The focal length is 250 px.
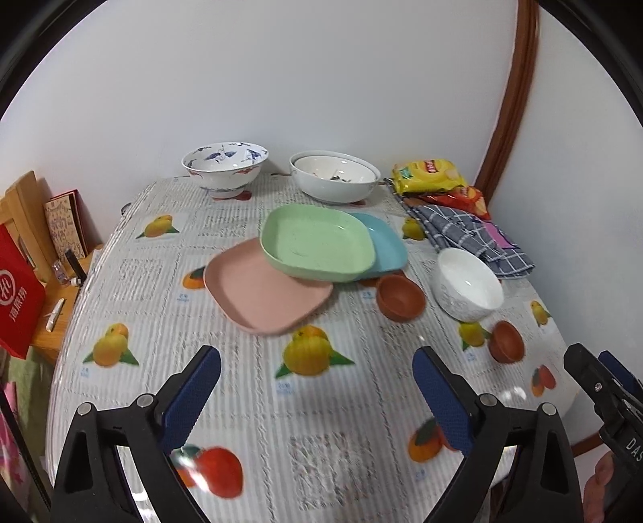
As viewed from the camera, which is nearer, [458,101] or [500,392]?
[500,392]

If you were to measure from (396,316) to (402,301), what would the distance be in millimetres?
45

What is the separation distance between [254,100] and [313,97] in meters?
0.132

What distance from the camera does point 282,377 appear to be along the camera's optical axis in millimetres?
237

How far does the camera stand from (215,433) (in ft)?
0.606

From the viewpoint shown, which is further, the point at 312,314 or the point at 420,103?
the point at 420,103

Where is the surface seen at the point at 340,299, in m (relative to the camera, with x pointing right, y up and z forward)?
(0.031, -0.024, 0.321)

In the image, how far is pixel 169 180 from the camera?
493 millimetres

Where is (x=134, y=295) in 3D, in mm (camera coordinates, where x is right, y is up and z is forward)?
(-248, -21, 268)

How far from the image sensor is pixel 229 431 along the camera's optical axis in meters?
0.189

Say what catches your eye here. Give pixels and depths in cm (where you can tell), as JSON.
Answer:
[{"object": "blue plate", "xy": [388, 252], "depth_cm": 38.6}, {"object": "small brown clay bowl", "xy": [400, 298], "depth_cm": 32.6}, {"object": "bench", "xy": [169, 322], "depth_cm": 25.5}, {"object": "pink plate", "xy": [265, 296], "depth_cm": 30.2}, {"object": "wide white serving bowl", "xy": [336, 177]}, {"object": "blue-patterned bowl", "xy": [225, 169]}]

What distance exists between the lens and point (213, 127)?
1.492 feet

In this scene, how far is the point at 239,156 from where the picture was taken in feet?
1.623

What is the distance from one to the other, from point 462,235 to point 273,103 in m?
0.480

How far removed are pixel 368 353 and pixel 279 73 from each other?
0.564m

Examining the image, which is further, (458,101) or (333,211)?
(458,101)

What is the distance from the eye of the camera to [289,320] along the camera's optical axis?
279 mm

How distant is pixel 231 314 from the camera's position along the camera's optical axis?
0.265 metres
